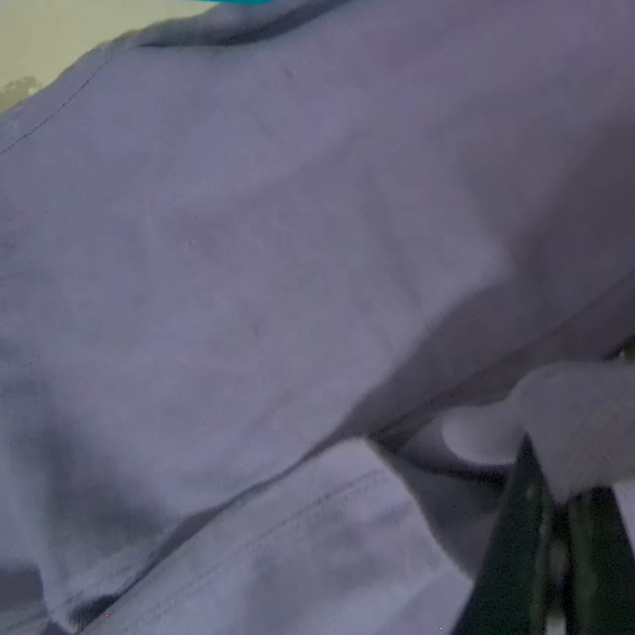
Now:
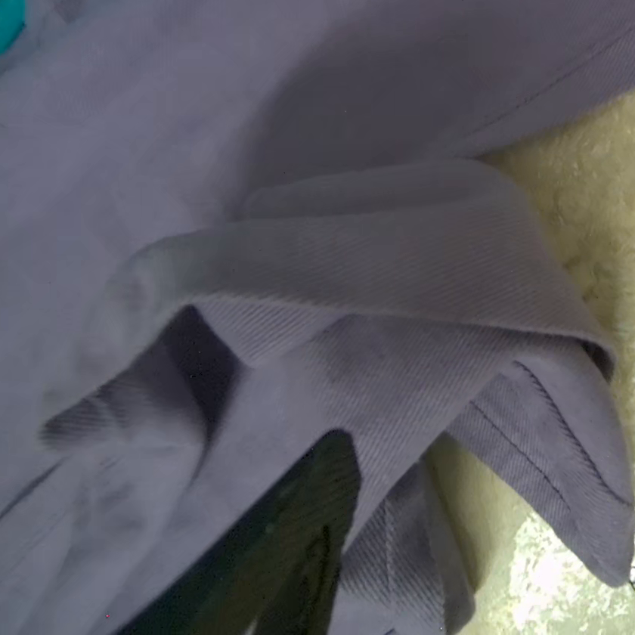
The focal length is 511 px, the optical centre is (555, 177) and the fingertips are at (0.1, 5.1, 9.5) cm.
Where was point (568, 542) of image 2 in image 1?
out of view
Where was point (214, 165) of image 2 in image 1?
[513, 154]
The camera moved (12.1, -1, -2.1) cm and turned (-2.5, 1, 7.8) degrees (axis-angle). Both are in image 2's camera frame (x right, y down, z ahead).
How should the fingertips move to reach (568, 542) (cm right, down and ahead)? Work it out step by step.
Match in image 1: out of view, so can't triangulate
Estimated depth: about 18.5 cm
Right of the camera: about 0.4 cm
Down from the camera: about 12.4 cm
From the fingertips = (right, down, depth) - fingertips = (0.4, 12.4, 18.5) - (0.1, 5.1, 9.5) = (0.3, 7.3, 9.0) cm
Between the fingers? no
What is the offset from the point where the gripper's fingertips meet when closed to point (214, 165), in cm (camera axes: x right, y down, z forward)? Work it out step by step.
Match in image 1: (513, 154)
Lens distortion: small
With the camera's turn undone = (513, 154) rotated by (2.5, -1, -7.8) degrees = (500, 138)
Parallax in x = 500 - 214 = 286 px
Pixels from centre = 500 - 555 = -55 px
Depth = (focal length * move right - pixels from centre * move ahead) / parallax = (511 * 12.1 - (-55) * (-2.1)) / 286 = (6183.1 - 115.5) / 286 = 6067.6 / 286 = 21.2 cm
Right of the camera = (x - centre x) * depth / focal length = (214 - 555) * 21.2 / 511 = -14.1 cm
Down from the camera = (y - centre y) * depth / focal length = (165 - 177) * 21.2 / 511 = -0.5 cm
From the fingertips = (right, down, depth) - fingertips = (-14.1, -0.5, 21.2) - (0.1, 5.1, 9.5) = (-14.2, -5.6, 11.7) cm
Between the fingers? no
